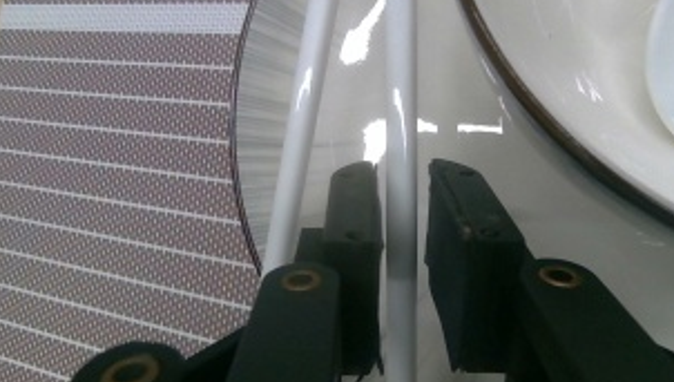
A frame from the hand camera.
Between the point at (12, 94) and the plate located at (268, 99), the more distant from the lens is the point at (12, 94).
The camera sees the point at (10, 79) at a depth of 19.9 cm.
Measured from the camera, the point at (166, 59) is 17.4 cm away.
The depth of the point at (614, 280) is 11.5 cm.
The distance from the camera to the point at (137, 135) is 17.5 cm.
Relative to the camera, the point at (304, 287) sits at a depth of 6.8 cm.
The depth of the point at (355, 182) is 9.1 cm.
